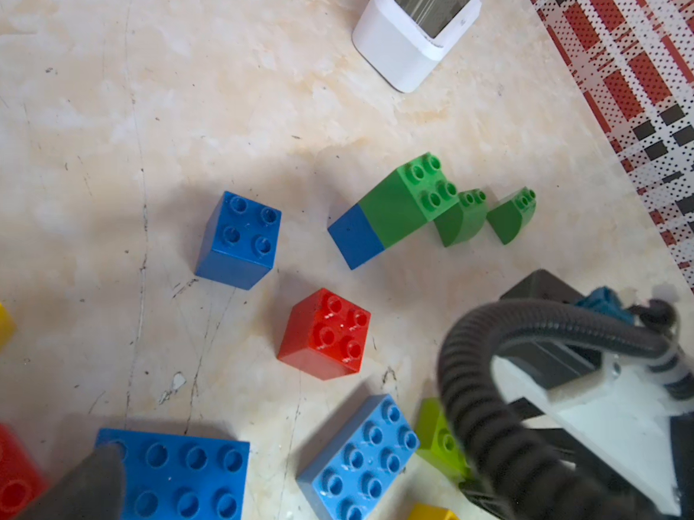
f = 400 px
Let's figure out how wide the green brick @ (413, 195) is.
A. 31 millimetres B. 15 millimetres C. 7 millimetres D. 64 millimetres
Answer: A
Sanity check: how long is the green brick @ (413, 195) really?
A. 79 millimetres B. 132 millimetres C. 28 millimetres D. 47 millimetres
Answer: D
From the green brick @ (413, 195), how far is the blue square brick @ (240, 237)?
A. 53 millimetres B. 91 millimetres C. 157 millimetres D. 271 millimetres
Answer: B
